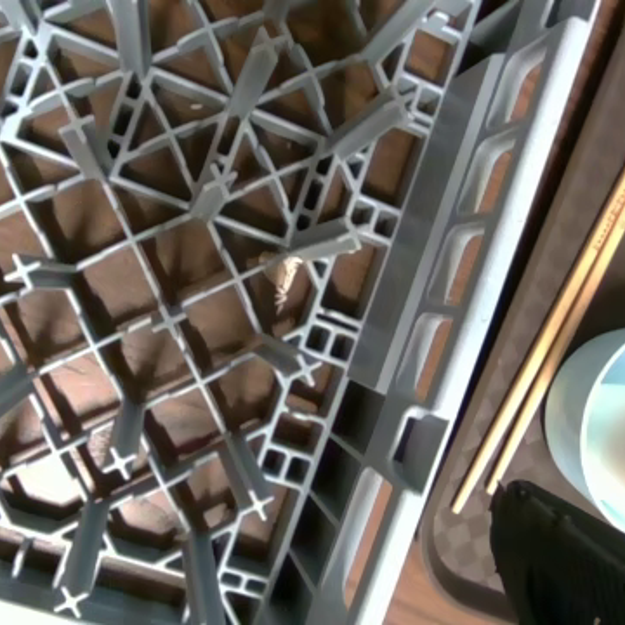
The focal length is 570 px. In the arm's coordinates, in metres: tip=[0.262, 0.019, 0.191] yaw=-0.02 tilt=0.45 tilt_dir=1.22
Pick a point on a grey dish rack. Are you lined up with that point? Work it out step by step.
Grey dish rack: pixel (391, 353)
Going straight down, the gripper lands at: (174, 366)
Error right in the image ≈ 0.096 m
Error up in the image ≈ 0.012 m
Image right, in the arm's axes = (cos(yaw), sin(yaw)) = (cos(-0.02), sin(-0.02)) = (1.000, -0.020)
Image up, in the arm's axes = (-sin(yaw), cos(yaw)) = (0.020, 1.000)
Move = error right × image right + error up × image up = 0.096 × (1.000, -0.020) + 0.012 × (0.020, 1.000) = (0.096, 0.010) m
New position = tip + move = (0.262, 0.019) + (0.096, 0.010) = (0.358, 0.029) m
Distance to move = √(0.096² + 0.010²) = 0.097 m
Lined up (within 0.02 m)? 0.097 ≥ 0.02, so no
